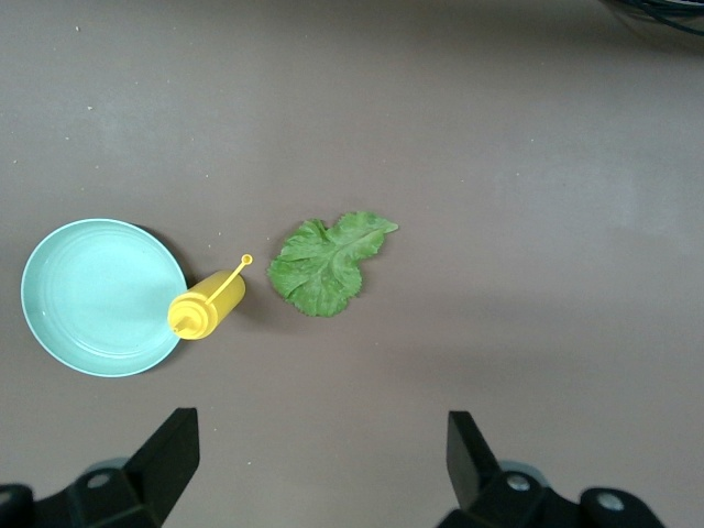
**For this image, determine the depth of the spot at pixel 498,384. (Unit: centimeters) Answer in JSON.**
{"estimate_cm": 58.6}

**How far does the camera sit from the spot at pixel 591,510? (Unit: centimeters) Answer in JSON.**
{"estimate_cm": 9.3}

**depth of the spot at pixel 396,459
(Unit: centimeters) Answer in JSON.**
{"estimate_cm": 59.5}

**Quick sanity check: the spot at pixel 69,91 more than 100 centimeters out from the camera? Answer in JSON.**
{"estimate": false}

